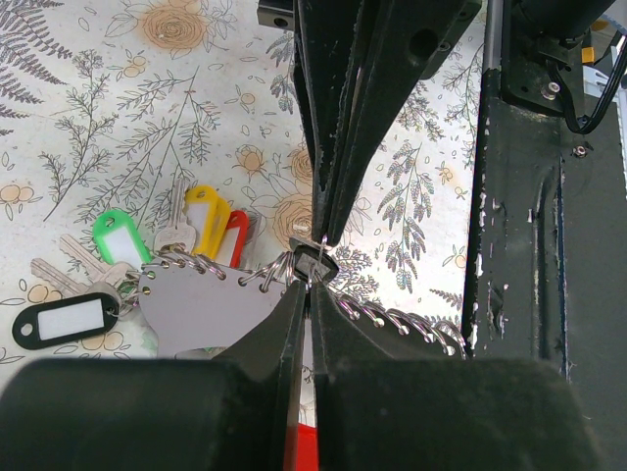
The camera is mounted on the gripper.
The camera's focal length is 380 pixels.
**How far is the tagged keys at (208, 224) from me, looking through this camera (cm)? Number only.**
21.5

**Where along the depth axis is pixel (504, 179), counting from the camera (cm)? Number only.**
27.3

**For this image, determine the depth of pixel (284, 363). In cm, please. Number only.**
7.4

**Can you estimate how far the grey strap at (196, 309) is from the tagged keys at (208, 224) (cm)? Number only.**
6.1

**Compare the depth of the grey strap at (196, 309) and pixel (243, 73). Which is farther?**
pixel (243, 73)

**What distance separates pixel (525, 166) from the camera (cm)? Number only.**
28.1

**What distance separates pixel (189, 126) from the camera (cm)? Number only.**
24.1

